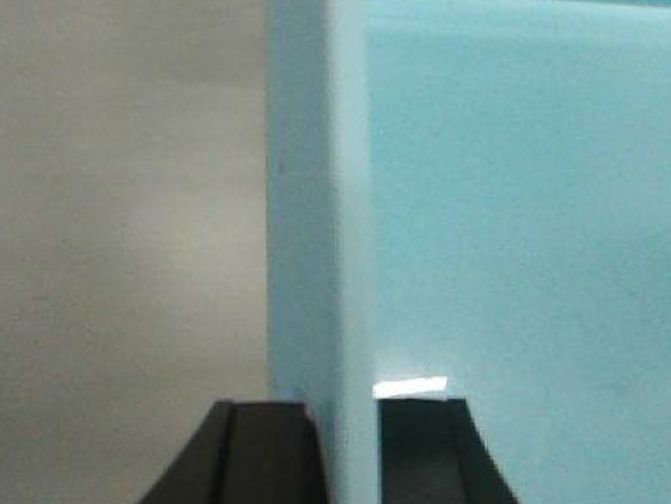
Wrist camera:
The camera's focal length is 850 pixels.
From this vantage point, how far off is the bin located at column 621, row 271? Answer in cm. Approximately 21.7 centimeters.
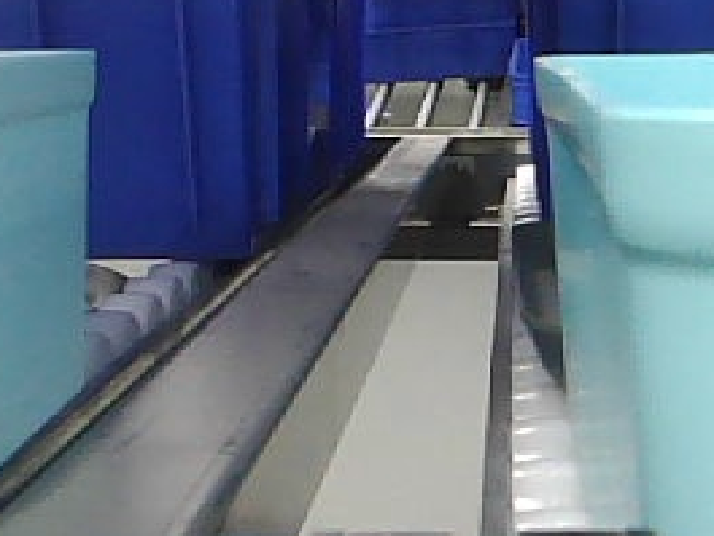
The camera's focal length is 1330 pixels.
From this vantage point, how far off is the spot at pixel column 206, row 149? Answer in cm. Approximately 60.9 centimeters.
